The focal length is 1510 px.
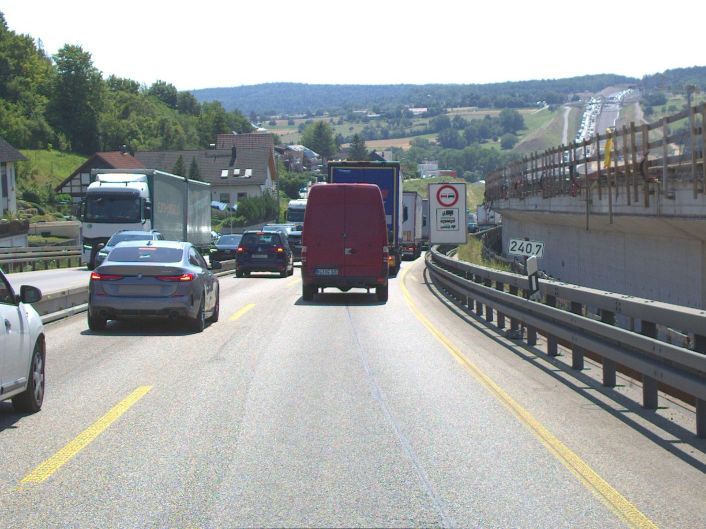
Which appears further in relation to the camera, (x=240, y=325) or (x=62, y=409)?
(x=240, y=325)

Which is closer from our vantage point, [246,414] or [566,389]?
[246,414]

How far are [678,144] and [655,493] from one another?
2521 centimetres

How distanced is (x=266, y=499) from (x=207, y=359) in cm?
972

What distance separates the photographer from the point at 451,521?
8269 mm

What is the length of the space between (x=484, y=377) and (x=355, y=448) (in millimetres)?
5712

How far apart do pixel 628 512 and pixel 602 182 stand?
36.9 metres

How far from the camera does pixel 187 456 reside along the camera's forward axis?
10.5 meters

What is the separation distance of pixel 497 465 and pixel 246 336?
42.0 feet

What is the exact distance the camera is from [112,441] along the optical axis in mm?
11105

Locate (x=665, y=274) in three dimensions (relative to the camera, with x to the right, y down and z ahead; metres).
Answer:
(8.53, 0.29, 41.36)

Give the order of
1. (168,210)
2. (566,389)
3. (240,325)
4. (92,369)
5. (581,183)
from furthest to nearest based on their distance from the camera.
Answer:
(168,210), (581,183), (240,325), (92,369), (566,389)

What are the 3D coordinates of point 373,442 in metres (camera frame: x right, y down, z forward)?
(0.16, 1.33, 11.35)

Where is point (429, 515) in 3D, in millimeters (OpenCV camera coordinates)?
(427, 1388, 8419)

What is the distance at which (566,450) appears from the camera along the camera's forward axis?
35.9 feet

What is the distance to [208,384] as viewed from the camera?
50.8 ft

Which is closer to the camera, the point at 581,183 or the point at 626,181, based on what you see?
the point at 626,181

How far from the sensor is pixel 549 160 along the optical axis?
58.0 m

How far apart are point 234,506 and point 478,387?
700 cm

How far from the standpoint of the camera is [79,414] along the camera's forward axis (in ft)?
42.0

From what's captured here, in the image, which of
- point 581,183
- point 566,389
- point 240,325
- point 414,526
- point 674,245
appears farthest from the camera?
point 581,183

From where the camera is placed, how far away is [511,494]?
9.07 metres

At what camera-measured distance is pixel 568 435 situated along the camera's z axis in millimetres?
11879
